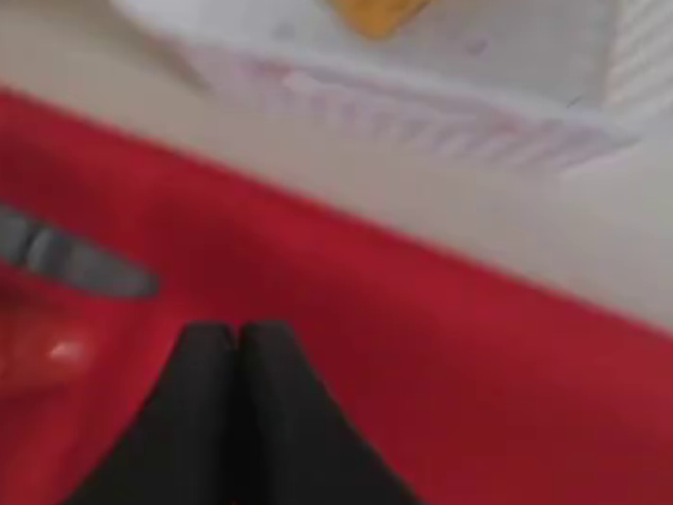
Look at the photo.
1. Is the left half of the image free of the part of the white lattice basket at (605, 34)?
yes
2. Someone facing the camera is told to glance toward the white lattice basket at (605, 34). With 12 o'clock straight ahead, should they glance nearer 3 o'clock or 9 o'clock?
9 o'clock
